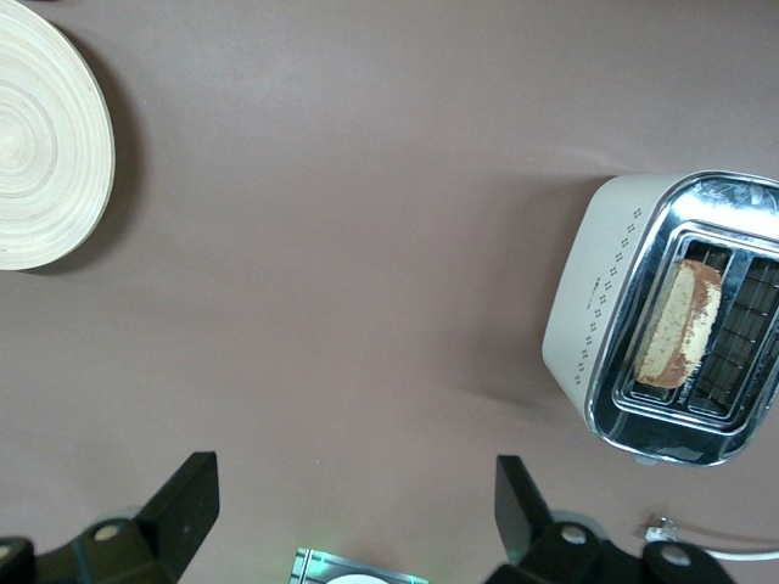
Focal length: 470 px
[INFO] the bread near x=681, y=321 span: 3.9 inches.
[INFO] required jaw opening for the bread near x=681, y=321: 1.8 inches.
[INFO] the toaster near x=621, y=292 z distance from camera: 15.3 inches.
